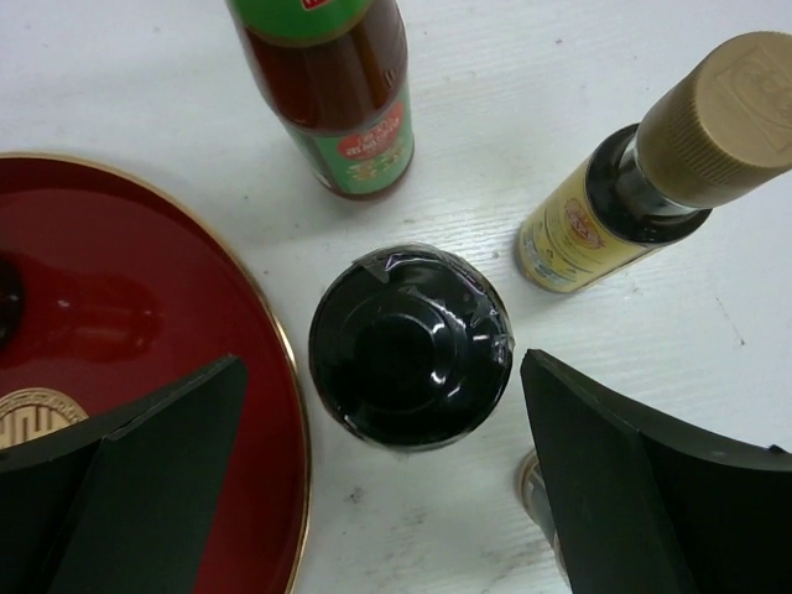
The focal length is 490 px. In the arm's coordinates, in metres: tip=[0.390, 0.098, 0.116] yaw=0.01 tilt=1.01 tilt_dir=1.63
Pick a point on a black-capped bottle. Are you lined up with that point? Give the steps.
Black-capped bottle: at (408, 343)
Spot straight below the gripper: (381, 364)
Offset right in the picture ≈ 0.011 m
Offset up in the picture ≈ 0.005 m
Picture right, in the arm's axes = (cos(yaw), sin(yaw)) = (cos(0.01), sin(0.01)) = (1.000, 0.010)
Picture up, in the arm's axes = (-sin(yaw), cos(yaw)) = (-0.010, 1.000)
Move = offset right × picture right + offset up × picture up = 0.011 × (1.000, 0.010) + 0.005 × (-0.010, 1.000) = (0.011, 0.005) m
Goal = tip + move = (0.390, 0.098) + (0.011, 0.005) = (0.401, 0.103) m
Distance to move = √(0.011² + 0.005²) = 0.012 m
Lined up (within 0.02 m)? 0.012 < 0.02, so yes
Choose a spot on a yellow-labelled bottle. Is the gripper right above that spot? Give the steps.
Yellow-labelled bottle: at (619, 198)
Spot straight below the gripper: (381, 364)
Offset right in the picture ≈ 0.068 m
Offset up in the picture ≈ 0.044 m
Picture right, in the arm's axes = (cos(yaw), sin(yaw)) = (cos(0.01), sin(0.01)) = (1.000, 0.010)
Picture up, in the arm's axes = (-sin(yaw), cos(yaw)) = (-0.010, 1.000)
Move = offset right × picture right + offset up × picture up = 0.068 × (1.000, 0.010) + 0.044 × (-0.010, 1.000) = (0.068, 0.045) m
Goal = tip + move = (0.390, 0.098) + (0.068, 0.045) = (0.458, 0.143) m
Distance to move = √(0.068² + 0.045²) = 0.082 m
Lined up (within 0.02 m)? 0.082 ≥ 0.02, so no
